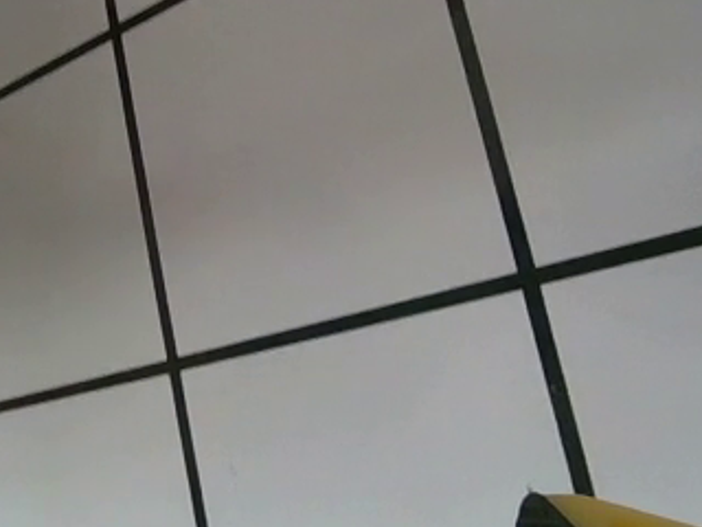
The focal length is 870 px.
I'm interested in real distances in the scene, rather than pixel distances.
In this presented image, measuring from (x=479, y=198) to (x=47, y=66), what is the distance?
0.148 metres

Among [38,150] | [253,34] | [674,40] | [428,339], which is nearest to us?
[674,40]

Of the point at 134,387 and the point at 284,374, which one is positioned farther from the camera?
the point at 134,387

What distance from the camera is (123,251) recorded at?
0.245 metres

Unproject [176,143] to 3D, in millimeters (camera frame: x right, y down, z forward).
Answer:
(-49, -33, 237)

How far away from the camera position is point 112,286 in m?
0.246

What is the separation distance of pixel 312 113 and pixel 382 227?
3.5 cm

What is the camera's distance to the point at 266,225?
0.730ft

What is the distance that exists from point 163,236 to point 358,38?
0.251ft

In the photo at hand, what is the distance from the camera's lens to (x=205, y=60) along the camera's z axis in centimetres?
23.3

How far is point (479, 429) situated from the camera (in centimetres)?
19.6

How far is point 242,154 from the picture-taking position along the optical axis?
8.91 inches

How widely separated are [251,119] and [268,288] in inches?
1.76

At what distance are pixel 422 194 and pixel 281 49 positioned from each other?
55 millimetres

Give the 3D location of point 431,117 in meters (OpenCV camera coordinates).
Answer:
(0.018, -0.034, 0.203)

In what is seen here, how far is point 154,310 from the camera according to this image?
0.239m

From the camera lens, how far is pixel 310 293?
216 millimetres

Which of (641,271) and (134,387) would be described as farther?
(134,387)

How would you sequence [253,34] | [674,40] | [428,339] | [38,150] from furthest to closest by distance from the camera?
[38,150] > [253,34] > [428,339] > [674,40]

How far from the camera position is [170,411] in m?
0.235

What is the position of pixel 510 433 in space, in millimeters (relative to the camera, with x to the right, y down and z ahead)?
(33, 36, 193)

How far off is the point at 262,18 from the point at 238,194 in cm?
4.7

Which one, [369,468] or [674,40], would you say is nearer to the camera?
[674,40]
